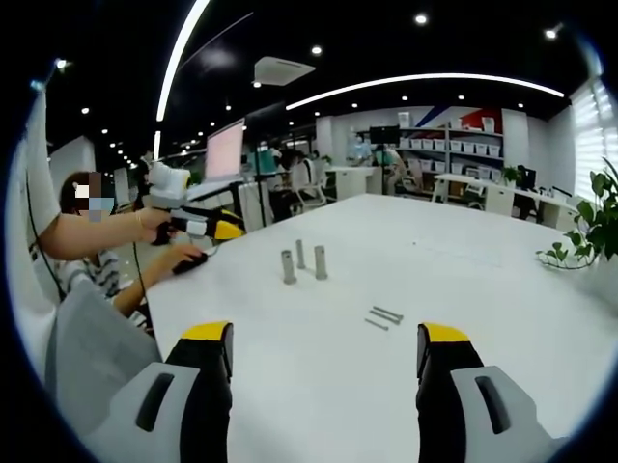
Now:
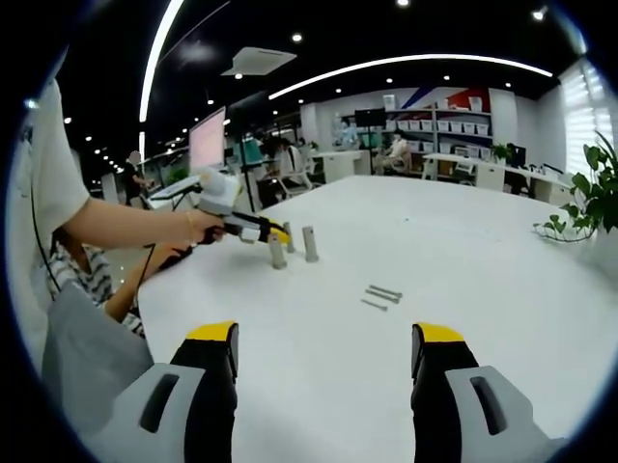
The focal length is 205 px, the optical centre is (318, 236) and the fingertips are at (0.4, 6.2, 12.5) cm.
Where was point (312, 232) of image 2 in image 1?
[323, 252]
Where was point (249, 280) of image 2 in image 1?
[261, 292]
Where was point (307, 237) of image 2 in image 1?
[318, 256]
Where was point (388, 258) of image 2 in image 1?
[393, 281]
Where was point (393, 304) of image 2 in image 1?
[394, 325]
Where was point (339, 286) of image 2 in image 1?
[345, 305]
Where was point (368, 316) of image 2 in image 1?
[370, 336]
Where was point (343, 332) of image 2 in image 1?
[346, 348]
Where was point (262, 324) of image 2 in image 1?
[267, 336]
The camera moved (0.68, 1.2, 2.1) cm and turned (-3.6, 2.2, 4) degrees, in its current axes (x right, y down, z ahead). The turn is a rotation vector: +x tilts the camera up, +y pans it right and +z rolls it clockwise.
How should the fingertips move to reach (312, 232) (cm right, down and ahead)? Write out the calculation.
Match in image 1: (323, 252)
Lens distortion: small
Without the rotation = (323, 252) rotated by (3.6, -2.2, -4) degrees = (316, 239)
Disparity in y = 239 - 232 = 7 px, too small to triangulate
Depth by eye: about 35.6 cm
Right of the camera = (x - centre x) * depth / focal length = (312 - 318) * 35.6 / 205 = -1.0 cm
Down from the camera = (y - centre y) * depth / focal length = (232 - 236) * 35.6 / 205 = -0.7 cm
From the fingertips = (right, down, depth) - fingertips = (-1.0, -0.7, 35.6) - (0.4, 6.2, 12.5) = (-1.4, -6.9, 23.1) cm
Between the fingers? no
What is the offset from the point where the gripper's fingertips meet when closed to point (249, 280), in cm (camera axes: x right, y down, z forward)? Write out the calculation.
Match in image 1: (261, 292)
Lens distortion: small
Without the rotation = (261, 292) rotated by (3.6, -2.2, -4) degrees = (257, 283)
Disparity in x = 257 - 249 = 8 px, too small to triangulate
Depth by eye: about 33.9 cm
Right of the camera: about -12.1 cm
Down from the camera: about 7.7 cm
From the fingertips = (right, down, depth) - fingertips = (-12.1, 7.7, 33.9) - (0.4, 6.2, 12.5) = (-12.5, 1.5, 21.4) cm
Between the fingers? no
